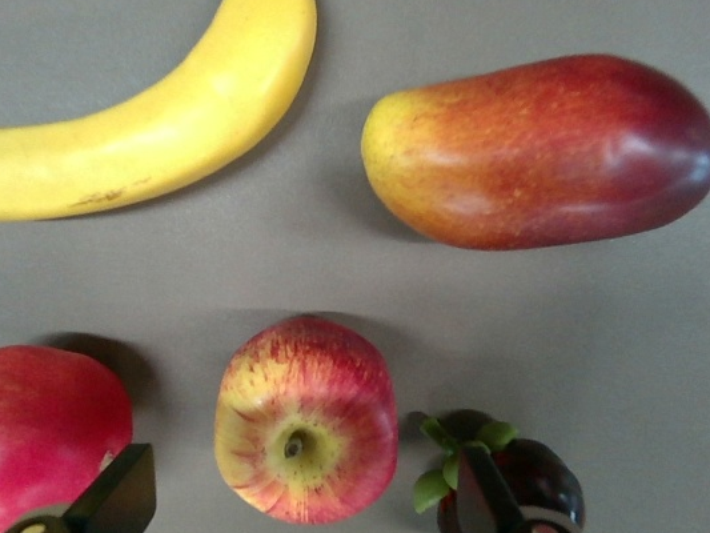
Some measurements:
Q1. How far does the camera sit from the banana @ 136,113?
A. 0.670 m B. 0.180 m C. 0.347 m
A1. B.

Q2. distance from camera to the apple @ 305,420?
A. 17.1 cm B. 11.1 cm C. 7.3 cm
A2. A.

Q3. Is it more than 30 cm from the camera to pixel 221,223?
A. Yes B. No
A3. B.

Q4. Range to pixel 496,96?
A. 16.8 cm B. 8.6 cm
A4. A.

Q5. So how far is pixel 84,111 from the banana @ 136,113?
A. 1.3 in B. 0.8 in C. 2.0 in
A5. C.

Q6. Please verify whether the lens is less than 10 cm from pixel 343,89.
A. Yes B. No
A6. B.

